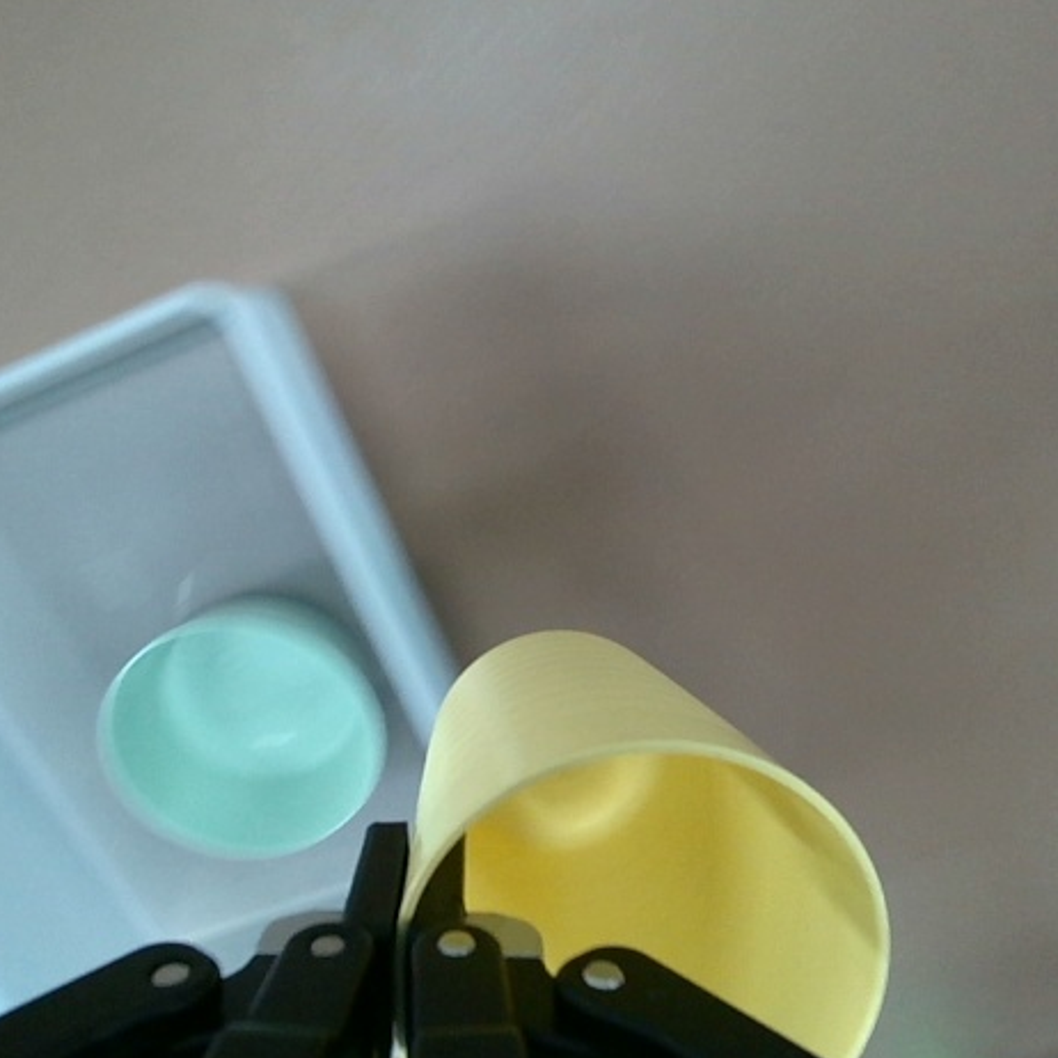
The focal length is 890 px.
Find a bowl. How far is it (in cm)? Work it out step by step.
Position in the image: (241, 727)
Edge pixels: (127, 807), (359, 668)
Size in the image = sqrt((359 - 127)^2 + (807 - 668)^2) = 270 px
Physical size: about 12.3 cm
Distance from the camera = focal length * physical size / size in the image = 890 * 12.3 / 270 = 40.5 cm
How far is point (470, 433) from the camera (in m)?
0.384
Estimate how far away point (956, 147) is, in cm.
34.5
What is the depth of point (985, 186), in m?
0.351
